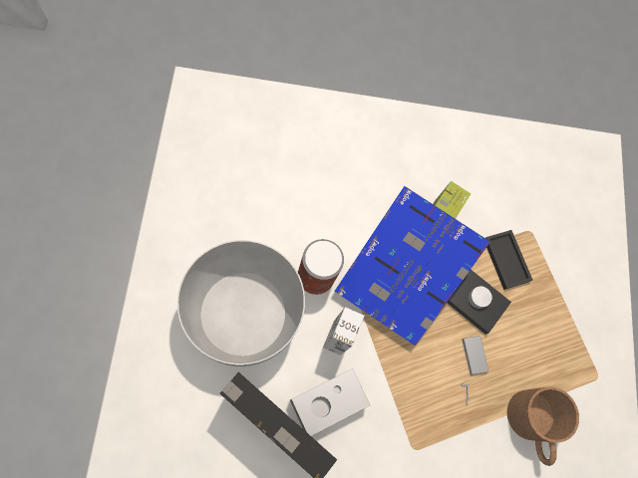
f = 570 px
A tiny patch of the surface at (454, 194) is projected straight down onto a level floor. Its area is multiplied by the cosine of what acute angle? around 0°
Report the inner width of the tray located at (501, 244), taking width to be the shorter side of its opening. around 0.042 meters
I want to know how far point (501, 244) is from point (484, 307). around 0.131 meters
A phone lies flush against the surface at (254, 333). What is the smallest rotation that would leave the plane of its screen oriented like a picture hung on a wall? around 90°
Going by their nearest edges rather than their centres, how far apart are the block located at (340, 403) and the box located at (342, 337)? around 0.029 meters
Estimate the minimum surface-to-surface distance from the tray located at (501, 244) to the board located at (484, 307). around 0.017 meters
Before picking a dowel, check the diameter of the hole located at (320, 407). around 0.032 meters
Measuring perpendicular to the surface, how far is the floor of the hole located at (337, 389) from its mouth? around 0.007 meters
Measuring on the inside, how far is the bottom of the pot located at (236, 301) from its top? around 0.113 meters
